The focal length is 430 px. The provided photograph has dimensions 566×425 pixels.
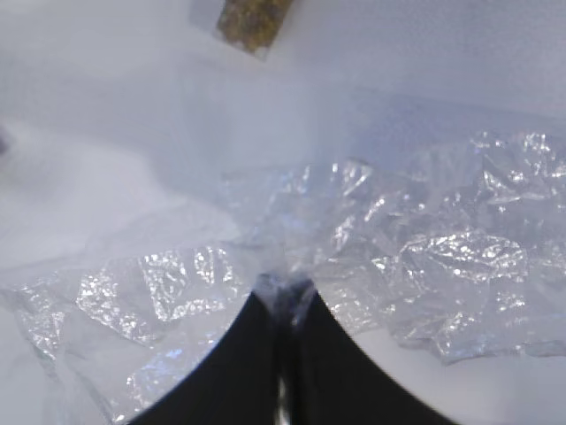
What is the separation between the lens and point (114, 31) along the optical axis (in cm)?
11.2

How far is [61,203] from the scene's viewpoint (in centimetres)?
13.9

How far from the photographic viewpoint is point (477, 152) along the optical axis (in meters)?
0.134

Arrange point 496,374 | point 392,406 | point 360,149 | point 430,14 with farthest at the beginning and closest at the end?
point 496,374 > point 360,149 > point 430,14 > point 392,406

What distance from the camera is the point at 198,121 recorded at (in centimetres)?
12.6

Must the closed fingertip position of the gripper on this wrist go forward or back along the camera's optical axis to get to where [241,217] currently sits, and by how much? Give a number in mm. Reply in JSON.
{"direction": "forward", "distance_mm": 23}

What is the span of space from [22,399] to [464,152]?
0.196 meters

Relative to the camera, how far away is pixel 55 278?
0.503 ft

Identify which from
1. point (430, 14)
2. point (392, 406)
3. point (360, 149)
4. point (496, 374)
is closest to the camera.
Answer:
point (392, 406)

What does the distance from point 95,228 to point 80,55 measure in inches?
2.25

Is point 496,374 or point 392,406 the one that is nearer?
point 392,406

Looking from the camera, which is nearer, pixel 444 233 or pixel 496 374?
pixel 444 233

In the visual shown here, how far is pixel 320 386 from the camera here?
0.068m

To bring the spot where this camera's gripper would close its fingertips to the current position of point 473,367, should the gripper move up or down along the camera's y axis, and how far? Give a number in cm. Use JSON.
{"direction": "down", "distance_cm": 4.7}

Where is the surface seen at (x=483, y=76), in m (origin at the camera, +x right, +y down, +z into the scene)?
(0.055, -0.033, 0.122)

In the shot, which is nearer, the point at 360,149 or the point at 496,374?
the point at 360,149

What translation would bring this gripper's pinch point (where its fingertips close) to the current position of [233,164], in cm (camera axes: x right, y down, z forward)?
(-1.5, -3.5, 1.3)

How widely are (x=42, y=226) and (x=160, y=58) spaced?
0.071 metres

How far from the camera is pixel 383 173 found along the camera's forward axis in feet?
0.447

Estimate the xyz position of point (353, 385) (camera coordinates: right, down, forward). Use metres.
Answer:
(0.011, 0.030, 0.069)

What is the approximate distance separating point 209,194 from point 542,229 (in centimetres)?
10.8

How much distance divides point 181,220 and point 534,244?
116 millimetres

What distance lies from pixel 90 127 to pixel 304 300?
0.260ft

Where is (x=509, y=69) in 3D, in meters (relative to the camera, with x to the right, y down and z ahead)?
(0.062, -0.035, 0.121)

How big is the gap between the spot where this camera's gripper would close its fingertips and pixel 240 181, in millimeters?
37

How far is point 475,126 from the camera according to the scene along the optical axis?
0.130 m

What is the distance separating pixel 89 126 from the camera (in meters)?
0.126
